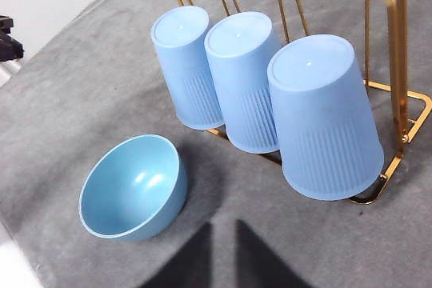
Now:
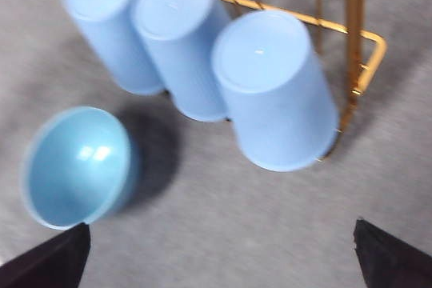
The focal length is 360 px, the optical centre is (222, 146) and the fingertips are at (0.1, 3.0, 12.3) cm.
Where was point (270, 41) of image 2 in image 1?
[318, 55]
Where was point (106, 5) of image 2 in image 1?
[183, 37]
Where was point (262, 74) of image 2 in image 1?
[309, 78]
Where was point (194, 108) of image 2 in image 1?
[244, 136]
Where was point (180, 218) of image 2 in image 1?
[216, 251]
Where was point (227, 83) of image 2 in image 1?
[277, 83]
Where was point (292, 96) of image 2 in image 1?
[337, 100]
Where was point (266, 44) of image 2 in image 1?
[315, 58]
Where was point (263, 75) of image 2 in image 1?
[310, 78]
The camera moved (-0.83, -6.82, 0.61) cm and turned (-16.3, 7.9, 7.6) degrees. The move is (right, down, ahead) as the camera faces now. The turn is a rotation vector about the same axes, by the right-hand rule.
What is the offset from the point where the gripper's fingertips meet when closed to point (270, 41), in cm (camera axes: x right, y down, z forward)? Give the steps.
Match in image 1: (318, 55)
Lens distortion: small
Without the rotation = (318, 55) rotated by (16.3, -7.9, -7.6) degrees = (254, -72)
Shift in y = -72 - 41 = -113 px
Pixels from centre = -72 - 146 = -218 px
Depth = (focal length * move down - pixels from centre * move ahead) / shift = (360 * (-6.82) - (-218) * 0.61) / (-113) = (-2455.2 - (-132.98)) / (-113) = -2322.22 / (-113) = 20.6 cm
Right of the camera = (x - centre x) * depth / focal length = (270 - 222) * 20.6 / 360 = 2.7 cm
Down from the camera = (y - centre y) * depth / focal length = (41 - 146) * 20.6 / 360 = -6.0 cm
From the fingertips = (right, down, depth) - fingertips = (2.7, -6.0, 20.6) - (0.1, 3.0, 12.3) = (2.6, -9.0, 8.3) cm
Would closing now pinch that exact spot? no
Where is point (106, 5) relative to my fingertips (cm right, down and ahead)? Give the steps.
Match in image 1: (183, 37)
Lens distortion: small
Without the rotation = (183, 37) rotated by (16.3, -7.9, -7.6) degrees = (98, -83)
Shift in y = -83 - 5 = -88 px
Pixels from centre = -83 - 146 = -229 px
Depth = (focal length * move down - pixels from centre * move ahead) / shift = (360 * (-6.82) - (-229) * 0.61) / (-88) = (-2455.2 - (-139.69)) / (-88) = -2315.51 / (-88) = 26.3 cm
Right of the camera = (x - centre x) * depth / focal length = (106 - 222) * 26.3 / 360 = -8.5 cm
Down from the camera = (y - centre y) * depth / focal length = (5 - 146) * 26.3 / 360 = -10.3 cm
From the fingertips = (right, down, depth) - fingertips = (-8.5, -10.3, 26.3) - (0.1, 3.0, 12.3) = (-8.6, -13.3, 14.0) cm
Would closing now pinch that exact spot? no
